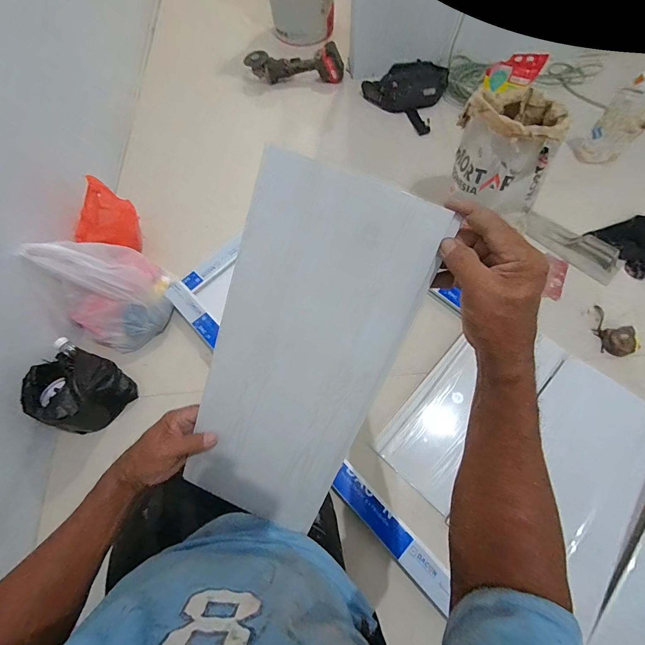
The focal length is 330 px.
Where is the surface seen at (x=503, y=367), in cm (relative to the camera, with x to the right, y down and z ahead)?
(16.3, 4.1, 29.9)

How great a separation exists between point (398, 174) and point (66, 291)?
3.553 ft

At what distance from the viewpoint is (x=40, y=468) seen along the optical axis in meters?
0.771

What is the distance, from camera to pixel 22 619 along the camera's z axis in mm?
330

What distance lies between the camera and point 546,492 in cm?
30.4

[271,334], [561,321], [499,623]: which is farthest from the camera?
[561,321]

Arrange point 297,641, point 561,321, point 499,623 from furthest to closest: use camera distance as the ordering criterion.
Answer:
point 561,321 > point 499,623 > point 297,641

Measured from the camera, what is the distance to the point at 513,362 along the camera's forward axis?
0.292 metres

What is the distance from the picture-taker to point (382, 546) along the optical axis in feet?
2.345

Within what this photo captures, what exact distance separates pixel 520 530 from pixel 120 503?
0.447 m

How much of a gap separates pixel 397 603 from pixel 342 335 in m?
0.621

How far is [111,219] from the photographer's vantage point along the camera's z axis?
0.944 meters

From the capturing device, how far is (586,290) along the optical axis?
35.95 inches

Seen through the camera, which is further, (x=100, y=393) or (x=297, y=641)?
(x=100, y=393)

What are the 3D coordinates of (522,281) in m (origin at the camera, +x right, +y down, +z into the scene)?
(0.173, -0.036, 0.287)

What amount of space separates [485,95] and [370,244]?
2.109 ft

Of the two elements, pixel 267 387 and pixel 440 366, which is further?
pixel 440 366

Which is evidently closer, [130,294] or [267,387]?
[267,387]

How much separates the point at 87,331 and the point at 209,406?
0.681 metres

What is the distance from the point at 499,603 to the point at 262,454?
30.9 cm

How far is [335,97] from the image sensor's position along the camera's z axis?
1349mm

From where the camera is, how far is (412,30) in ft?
4.261

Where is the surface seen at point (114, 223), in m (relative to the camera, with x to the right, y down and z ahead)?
(-0.606, -0.288, 0.965)
